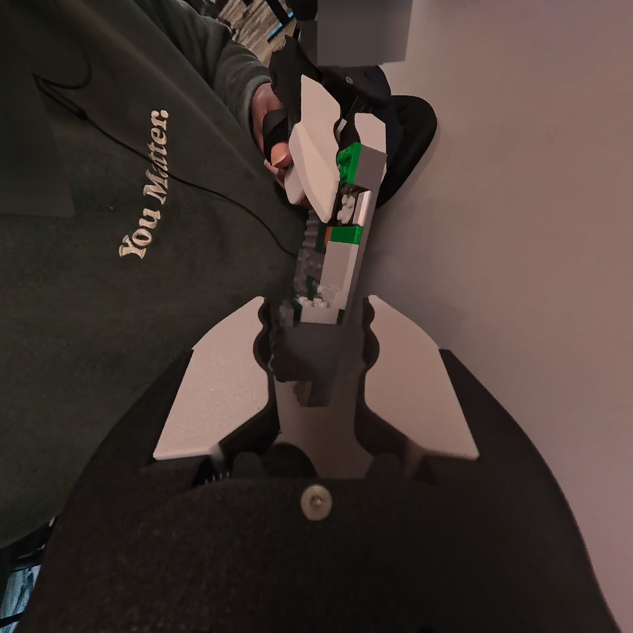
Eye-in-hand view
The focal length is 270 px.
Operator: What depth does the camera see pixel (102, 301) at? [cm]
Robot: 17 cm.
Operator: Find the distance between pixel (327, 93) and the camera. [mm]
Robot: 166 mm.
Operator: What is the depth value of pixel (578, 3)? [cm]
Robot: 20 cm.
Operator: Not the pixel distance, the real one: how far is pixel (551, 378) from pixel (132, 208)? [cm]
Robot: 29 cm.
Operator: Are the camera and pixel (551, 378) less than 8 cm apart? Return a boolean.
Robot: False
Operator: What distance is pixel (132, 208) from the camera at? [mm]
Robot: 184 mm.
